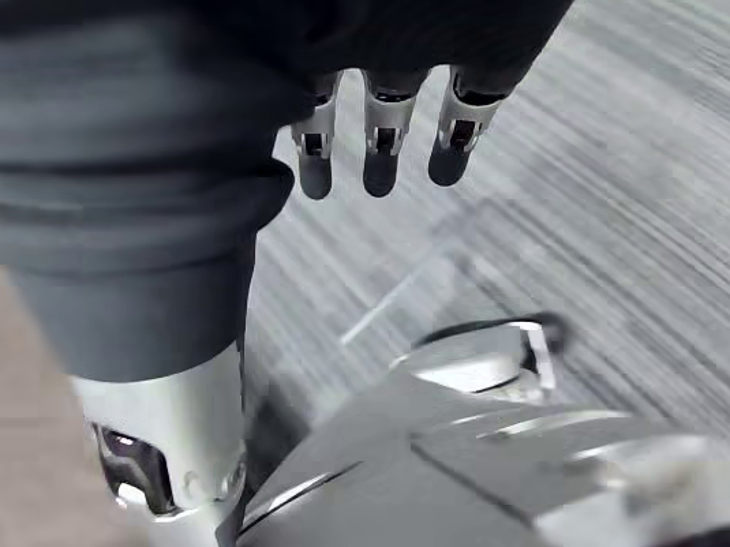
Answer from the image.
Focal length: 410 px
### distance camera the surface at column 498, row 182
approximately 24.4 inches

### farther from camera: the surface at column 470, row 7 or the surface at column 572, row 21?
the surface at column 572, row 21

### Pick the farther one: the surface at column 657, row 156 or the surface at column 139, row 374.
the surface at column 657, row 156

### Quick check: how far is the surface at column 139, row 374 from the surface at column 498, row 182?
approximately 24.5 inches

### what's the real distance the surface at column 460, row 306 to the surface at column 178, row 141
approximately 22.0 inches

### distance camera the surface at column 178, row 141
approximately 1.8 inches

